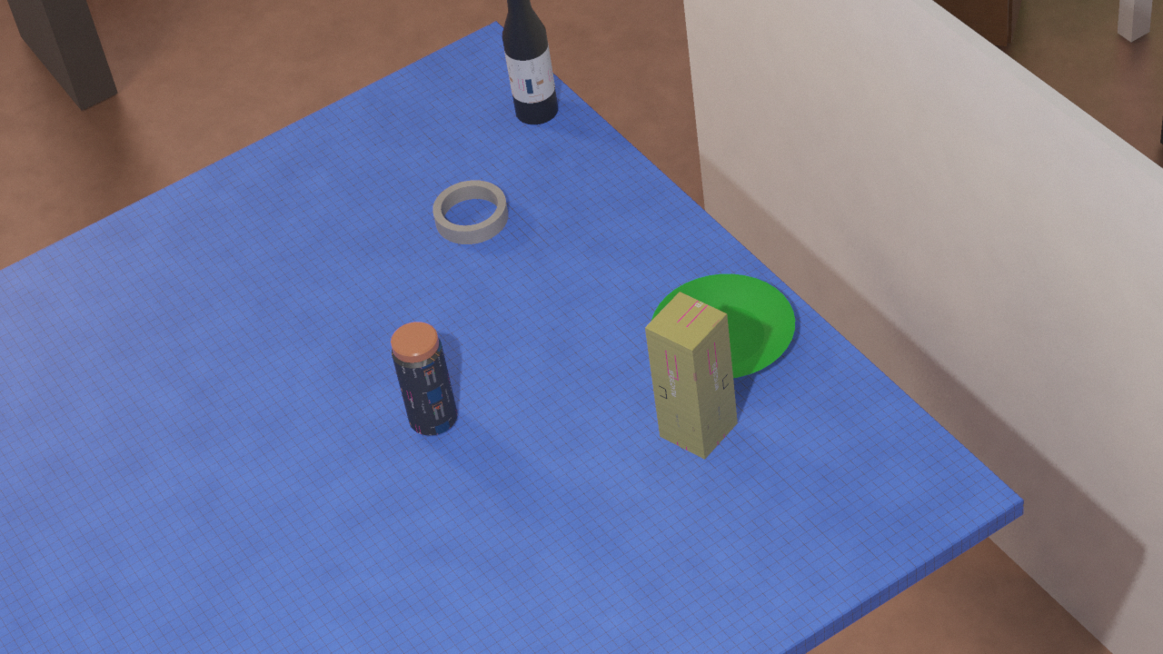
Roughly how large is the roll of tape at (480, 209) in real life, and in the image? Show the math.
Physical size: about 9.7 cm
Edge pixels: (434, 219), (506, 205)
Apparent size = sqrt((506 - 434)^2 + (219 - 205)^2) = 73 px
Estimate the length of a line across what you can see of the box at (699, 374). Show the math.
Physical size: about 9.3 cm
Edge pixels: (651, 379), (731, 371)
Apparent size = sqrt((731 - 651)^2 + (379 - 371)^2) = 80 px
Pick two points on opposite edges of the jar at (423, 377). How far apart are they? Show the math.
Physical size: about 6.0 cm
Edge pixels: (399, 384), (448, 372)
Apparent size = sqrt((448 - 399)^2 + (384 - 372)^2) = 50 px
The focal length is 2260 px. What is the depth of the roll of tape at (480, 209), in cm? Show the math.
Depth = focal length * physical size / apparent size = 2260 * 9.7 / 73 = 300.3 cm
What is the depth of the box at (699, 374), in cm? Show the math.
Depth = focal length * physical size / apparent size = 2260 * 9.3 / 80 = 262.7 cm
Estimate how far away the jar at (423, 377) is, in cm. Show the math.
Depth = focal length * physical size / apparent size = 2260 * 6.0 / 50 = 271.2 cm
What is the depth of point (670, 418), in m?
2.66
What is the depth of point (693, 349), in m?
2.53
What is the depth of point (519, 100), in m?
3.09
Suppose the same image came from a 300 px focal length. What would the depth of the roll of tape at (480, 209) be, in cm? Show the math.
Depth = focal length * physical size / apparent size = 300 * 9.7 / 73 = 39.9 cm
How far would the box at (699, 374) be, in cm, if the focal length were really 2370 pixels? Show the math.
Depth = focal length * physical size / apparent size = 2370 * 9.3 / 80 = 275.5 cm
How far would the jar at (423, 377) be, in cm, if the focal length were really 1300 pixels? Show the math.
Depth = focal length * physical size / apparent size = 1300 * 6.0 / 50 = 156.0 cm
